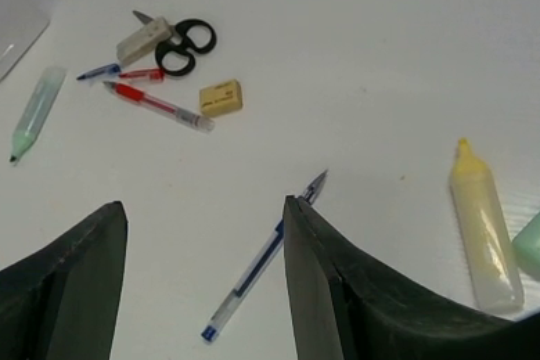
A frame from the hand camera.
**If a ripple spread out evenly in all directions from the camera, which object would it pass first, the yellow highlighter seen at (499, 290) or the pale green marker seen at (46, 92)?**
the yellow highlighter

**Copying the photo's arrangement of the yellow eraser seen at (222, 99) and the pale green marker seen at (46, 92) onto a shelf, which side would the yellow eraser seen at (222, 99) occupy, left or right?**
right

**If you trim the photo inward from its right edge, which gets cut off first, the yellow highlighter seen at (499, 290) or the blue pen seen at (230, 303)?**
the yellow highlighter

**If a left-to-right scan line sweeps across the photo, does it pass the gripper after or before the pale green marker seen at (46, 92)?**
after

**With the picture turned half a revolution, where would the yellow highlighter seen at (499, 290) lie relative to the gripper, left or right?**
left

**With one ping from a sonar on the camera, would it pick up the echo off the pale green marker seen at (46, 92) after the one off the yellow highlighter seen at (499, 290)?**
yes

